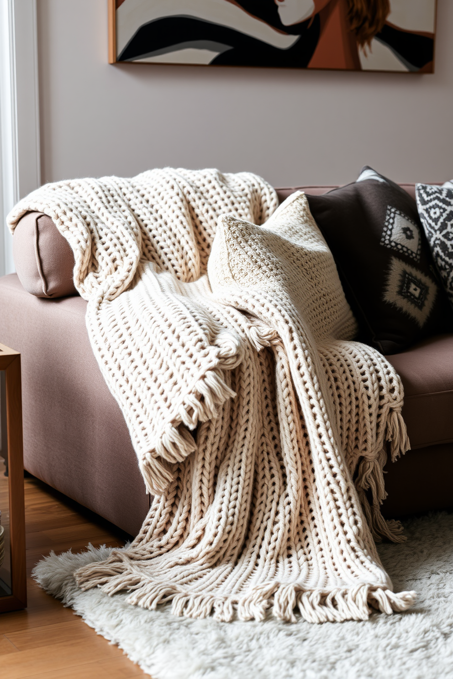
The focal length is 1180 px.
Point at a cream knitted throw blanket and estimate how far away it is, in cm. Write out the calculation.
Position in the image: (235, 396)
Edge pixels: (154, 172), (313, 620)
Size in pixels = √((313 - 154)² + (620 - 172)²) = 475 px
Actual size ≈ 115.0 cm
Distance from the camera = focal length · actual size / size in pixels = 1180 · 115.0 / 475 = 285.7 cm
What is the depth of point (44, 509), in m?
3.30
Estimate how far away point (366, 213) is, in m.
3.51
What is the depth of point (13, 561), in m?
2.69
